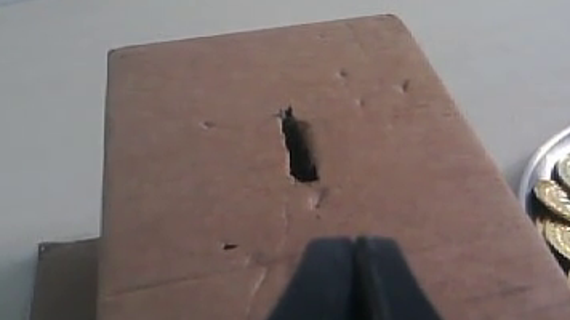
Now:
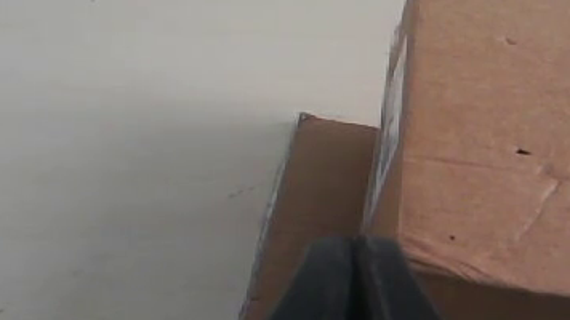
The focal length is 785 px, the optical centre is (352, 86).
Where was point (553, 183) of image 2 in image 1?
[262, 271]
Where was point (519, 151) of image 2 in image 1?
[225, 247]
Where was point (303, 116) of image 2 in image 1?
[42, 246]
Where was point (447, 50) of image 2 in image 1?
[143, 154]
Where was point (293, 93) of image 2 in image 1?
[31, 222]
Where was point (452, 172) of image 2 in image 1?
[154, 297]
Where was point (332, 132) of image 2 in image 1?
[79, 253]
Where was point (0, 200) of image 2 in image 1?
out of view
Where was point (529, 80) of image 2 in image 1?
[230, 163]
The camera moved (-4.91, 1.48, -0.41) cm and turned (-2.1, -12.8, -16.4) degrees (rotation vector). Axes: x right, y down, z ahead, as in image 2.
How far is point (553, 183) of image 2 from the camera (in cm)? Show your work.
Match in image 1: (262, 271)
Lens distortion: small
Corrected for the turn = (262, 271) rotated by (2.1, 12.8, 16.4) degrees = (392, 232)
Parallax in x = 392 − 553 = -161 px
Pixels from centre = 392 − 352 = 40 px
Depth = (focal length × move right − pixels from centre × move ahead) ÷ parallax = (785 × (-4.91) − 40 × (-0.41)) ÷ (-161) = (-3854.35 − (-16.4)) ÷ (-161) = -3837.95 ÷ (-161) = 23.8 cm
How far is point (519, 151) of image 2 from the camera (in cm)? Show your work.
Match in image 1: (225, 247)
Lens distortion: small
Corrected for the turn = (225, 247) rotated by (2.1, 12.8, 16.4) degrees = (364, 198)
Parallax in x = 364 − 519 = -155 px
Pixels from centre = 364 − 352 = 12 px
Depth = (focal length × move right − pixels from centre × move ahead) ÷ parallax = (785 × (-4.91) − 12 × (-0.41)) ÷ (-155) = (-3854.35 − (-4.92)) ÷ (-155) = -3849.43 ÷ (-155) = 24.8 cm
